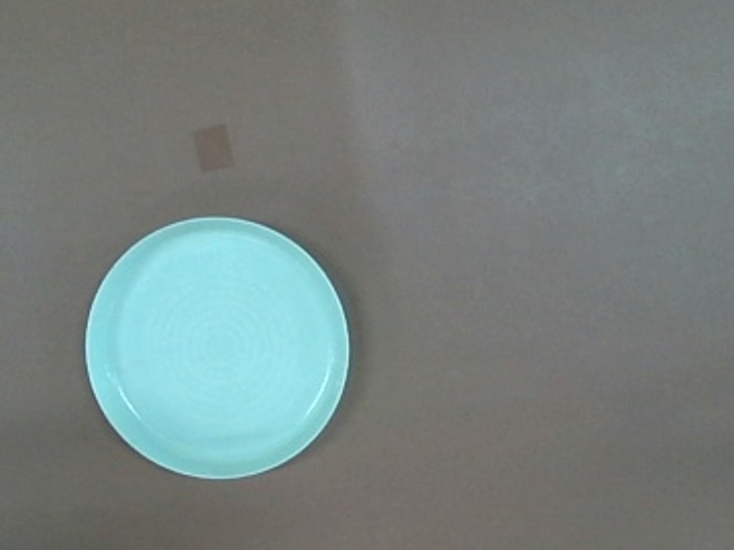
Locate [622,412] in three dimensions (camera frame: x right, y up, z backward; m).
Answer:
(0.184, -0.100, -0.574)

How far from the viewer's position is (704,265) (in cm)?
57.3

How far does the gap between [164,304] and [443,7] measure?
0.924 ft

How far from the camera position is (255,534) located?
563mm

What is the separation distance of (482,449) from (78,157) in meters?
0.354

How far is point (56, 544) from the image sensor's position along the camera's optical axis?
55.5 centimetres

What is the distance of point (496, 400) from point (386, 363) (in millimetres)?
84

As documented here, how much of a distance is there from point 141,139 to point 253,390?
19.3cm

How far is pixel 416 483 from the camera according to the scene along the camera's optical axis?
569mm

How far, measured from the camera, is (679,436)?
1.891ft

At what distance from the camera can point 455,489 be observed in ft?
1.871

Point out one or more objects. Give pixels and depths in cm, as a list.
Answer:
- green plate (219,349): 55.7 cm

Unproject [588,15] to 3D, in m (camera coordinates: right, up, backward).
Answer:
(0.150, 0.176, -0.568)

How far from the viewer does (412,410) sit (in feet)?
1.863

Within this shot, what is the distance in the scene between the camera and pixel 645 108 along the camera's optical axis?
1.874ft
